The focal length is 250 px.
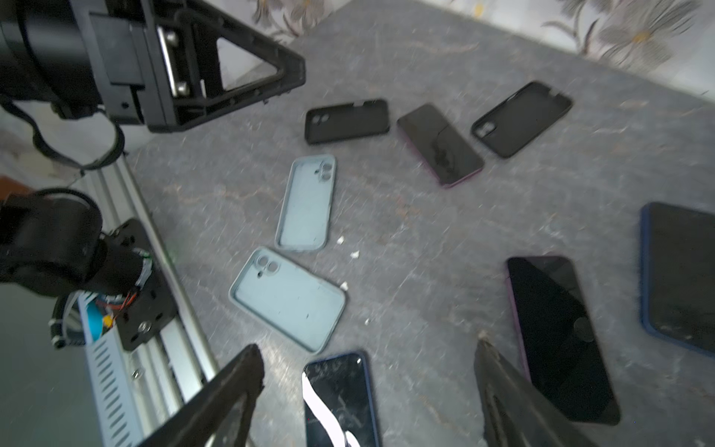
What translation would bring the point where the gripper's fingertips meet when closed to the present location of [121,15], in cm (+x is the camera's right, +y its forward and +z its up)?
(-11.8, 2.8, 14.0)

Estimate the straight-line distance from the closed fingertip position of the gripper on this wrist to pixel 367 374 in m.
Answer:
0.21

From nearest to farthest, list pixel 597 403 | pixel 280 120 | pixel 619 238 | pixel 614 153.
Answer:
pixel 597 403 < pixel 619 238 < pixel 614 153 < pixel 280 120

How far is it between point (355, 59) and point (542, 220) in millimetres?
451

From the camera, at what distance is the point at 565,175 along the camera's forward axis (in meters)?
0.34

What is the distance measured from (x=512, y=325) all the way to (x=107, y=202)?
2.171 ft

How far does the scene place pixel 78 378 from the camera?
12.51 inches

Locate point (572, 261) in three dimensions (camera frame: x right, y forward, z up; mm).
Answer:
(238, 292, -51)

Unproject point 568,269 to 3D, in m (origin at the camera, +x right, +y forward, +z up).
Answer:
(0.223, 0.279, -0.057)

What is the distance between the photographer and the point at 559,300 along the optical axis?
0.27 m

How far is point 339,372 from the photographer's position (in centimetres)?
27.7

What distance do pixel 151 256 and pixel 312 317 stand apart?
0.27 meters

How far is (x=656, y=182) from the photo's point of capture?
0.32 meters

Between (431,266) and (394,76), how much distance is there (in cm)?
35.6

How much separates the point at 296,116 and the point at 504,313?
0.45 meters

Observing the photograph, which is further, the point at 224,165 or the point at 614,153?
the point at 224,165

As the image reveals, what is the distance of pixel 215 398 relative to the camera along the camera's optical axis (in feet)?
0.23

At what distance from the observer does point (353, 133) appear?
43.1 centimetres

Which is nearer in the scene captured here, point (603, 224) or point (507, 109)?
point (603, 224)

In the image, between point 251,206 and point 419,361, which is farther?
point 251,206

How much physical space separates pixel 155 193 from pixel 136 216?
0.155 ft

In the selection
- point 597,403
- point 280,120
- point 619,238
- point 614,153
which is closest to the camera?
point 597,403

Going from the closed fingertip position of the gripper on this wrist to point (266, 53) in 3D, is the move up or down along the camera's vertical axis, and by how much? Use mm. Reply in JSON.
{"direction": "up", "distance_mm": 143}

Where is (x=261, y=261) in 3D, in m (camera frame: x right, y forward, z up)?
(-0.149, 0.355, -0.062)

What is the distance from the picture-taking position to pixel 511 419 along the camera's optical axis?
71 millimetres

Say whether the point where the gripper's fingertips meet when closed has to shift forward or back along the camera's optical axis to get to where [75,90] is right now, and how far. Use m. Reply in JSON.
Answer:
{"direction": "forward", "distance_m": 0.043}

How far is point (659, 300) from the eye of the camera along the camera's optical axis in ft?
0.84
